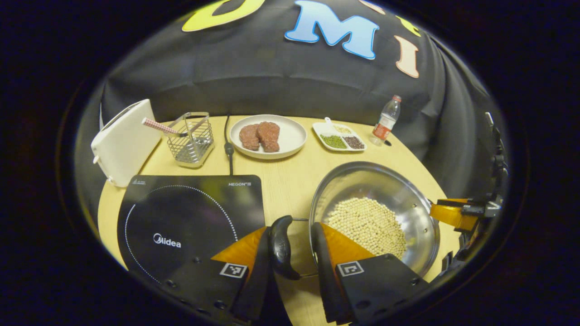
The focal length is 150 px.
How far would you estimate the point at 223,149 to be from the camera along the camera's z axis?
1.135ft

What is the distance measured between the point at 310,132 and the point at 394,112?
326 mm

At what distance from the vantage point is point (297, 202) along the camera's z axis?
26.5 centimetres

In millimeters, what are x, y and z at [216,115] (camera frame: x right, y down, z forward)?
(-281, -219, 476)

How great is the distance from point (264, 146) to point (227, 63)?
14.04 inches

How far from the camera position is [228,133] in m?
0.397

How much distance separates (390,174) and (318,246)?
21.9 centimetres

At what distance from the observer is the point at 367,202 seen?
0.779 feet

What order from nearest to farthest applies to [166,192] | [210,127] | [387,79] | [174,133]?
[166,192] → [174,133] → [210,127] → [387,79]

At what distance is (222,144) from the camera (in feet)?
1.178

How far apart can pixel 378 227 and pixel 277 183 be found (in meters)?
0.220

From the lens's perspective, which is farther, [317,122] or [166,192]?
[317,122]

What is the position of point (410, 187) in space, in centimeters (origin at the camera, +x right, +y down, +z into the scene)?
(23.8, 4.9, 21.1)

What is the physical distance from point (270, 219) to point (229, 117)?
0.437 metres

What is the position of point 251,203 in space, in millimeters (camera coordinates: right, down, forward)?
(-53, 60, 191)

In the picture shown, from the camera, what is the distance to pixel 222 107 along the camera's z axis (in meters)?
0.454

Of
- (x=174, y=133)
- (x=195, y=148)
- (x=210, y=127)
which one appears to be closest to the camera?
(x=174, y=133)

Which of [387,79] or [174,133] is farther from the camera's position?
[387,79]

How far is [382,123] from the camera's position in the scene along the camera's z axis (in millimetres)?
421

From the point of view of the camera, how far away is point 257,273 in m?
0.065

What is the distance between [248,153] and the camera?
1.041 feet

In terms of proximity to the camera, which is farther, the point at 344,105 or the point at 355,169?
the point at 344,105

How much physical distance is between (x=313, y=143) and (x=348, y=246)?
35.9cm
